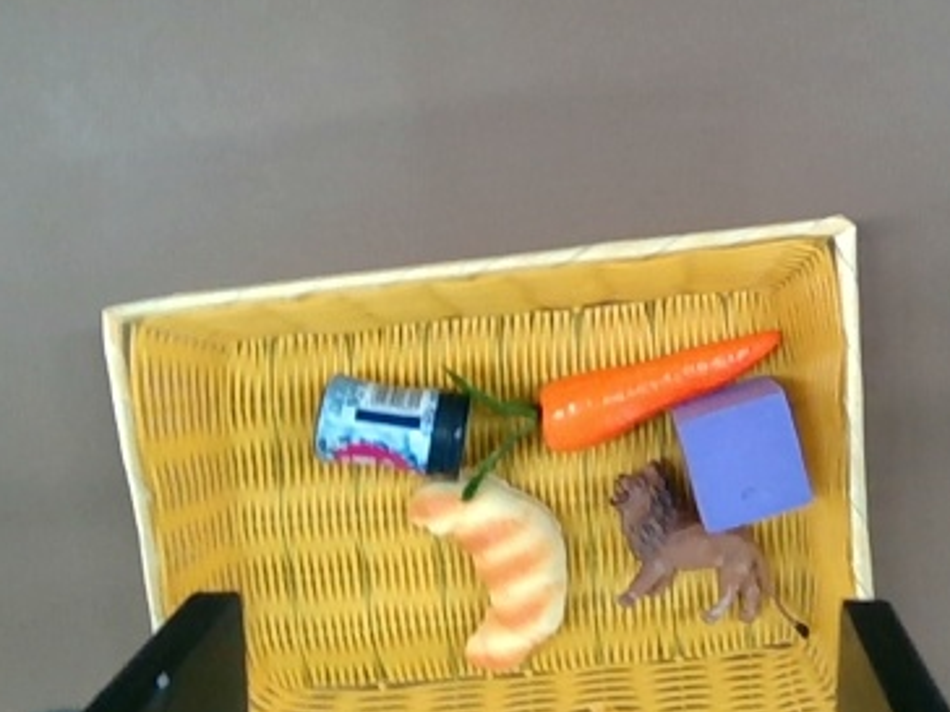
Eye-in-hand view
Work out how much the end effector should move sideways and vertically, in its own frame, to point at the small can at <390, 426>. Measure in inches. 4.3 inches to the left, then 3.0 inches down
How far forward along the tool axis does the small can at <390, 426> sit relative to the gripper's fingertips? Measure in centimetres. roughly 36.9 centimetres
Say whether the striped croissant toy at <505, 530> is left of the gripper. yes
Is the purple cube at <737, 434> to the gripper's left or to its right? right
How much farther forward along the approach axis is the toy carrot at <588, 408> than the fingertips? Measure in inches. roughly 15.0 inches
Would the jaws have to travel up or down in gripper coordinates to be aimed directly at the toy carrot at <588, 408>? down
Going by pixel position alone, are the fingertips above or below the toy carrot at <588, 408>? below
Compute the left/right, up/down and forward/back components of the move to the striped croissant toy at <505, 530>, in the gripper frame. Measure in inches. 1.9 inches to the left, then 5.4 inches down, then 14.9 inches forward
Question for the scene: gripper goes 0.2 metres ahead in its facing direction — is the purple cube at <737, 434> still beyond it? yes
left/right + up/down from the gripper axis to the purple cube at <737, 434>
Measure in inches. 3.0 inches to the right, then 3.0 inches down
